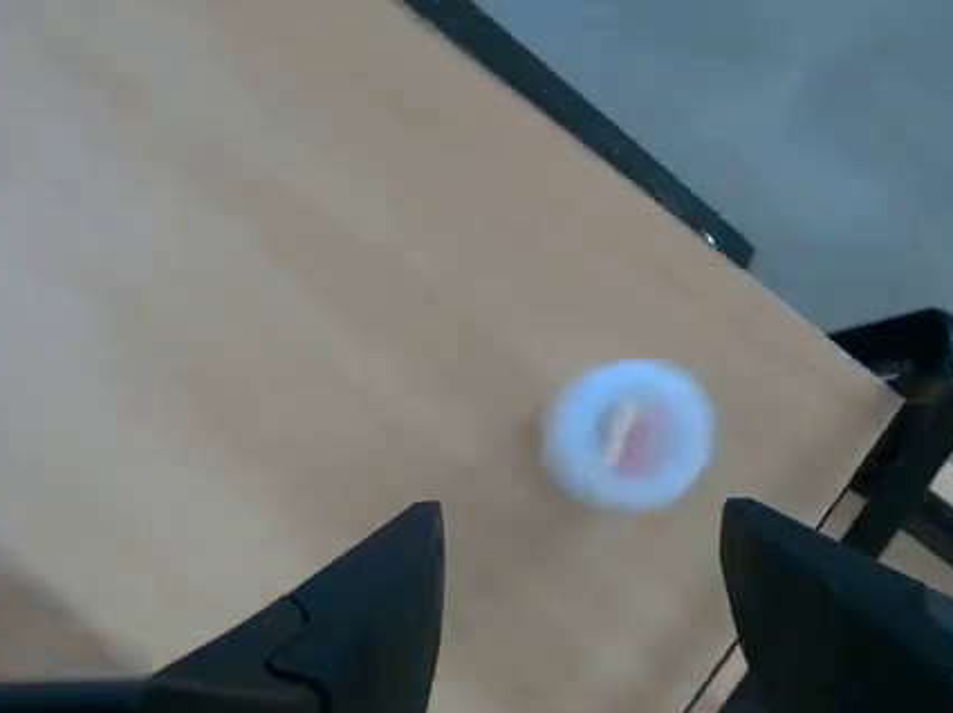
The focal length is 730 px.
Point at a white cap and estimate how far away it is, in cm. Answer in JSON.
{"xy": [633, 413], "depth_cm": 21.6}
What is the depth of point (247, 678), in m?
0.06
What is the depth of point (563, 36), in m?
1.23
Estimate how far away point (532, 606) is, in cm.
21.3
